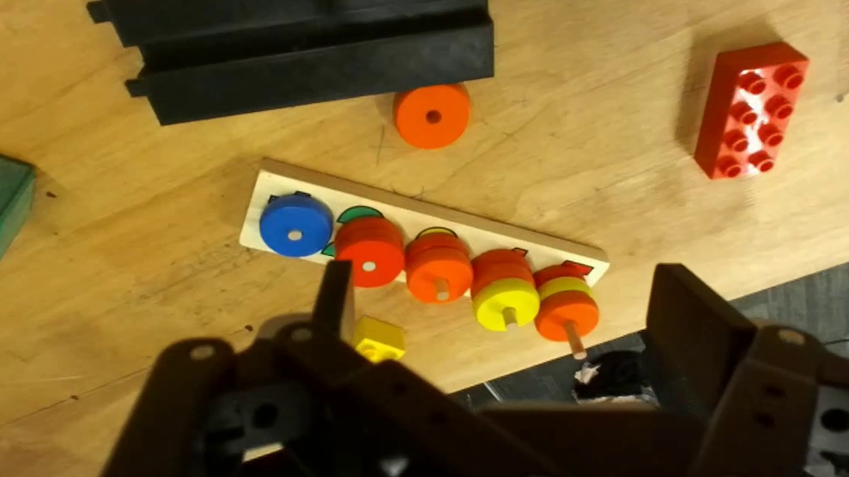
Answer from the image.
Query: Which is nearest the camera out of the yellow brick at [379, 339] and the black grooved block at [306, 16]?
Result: The closer one is the black grooved block.
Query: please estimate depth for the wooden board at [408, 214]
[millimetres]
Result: It's about 300 millimeters away.
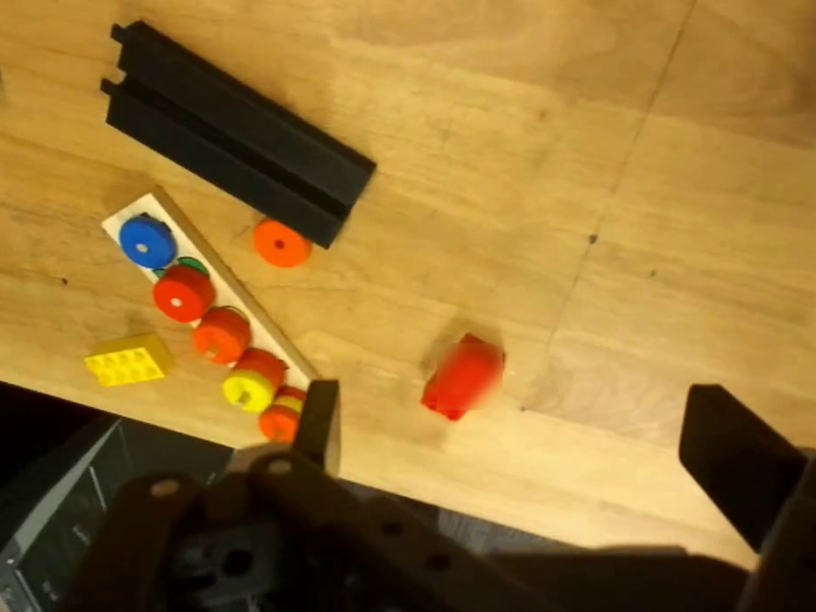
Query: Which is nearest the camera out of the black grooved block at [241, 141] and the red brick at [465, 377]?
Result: The closer one is the black grooved block.
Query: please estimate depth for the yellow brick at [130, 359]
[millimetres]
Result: It's about 503 millimeters away.
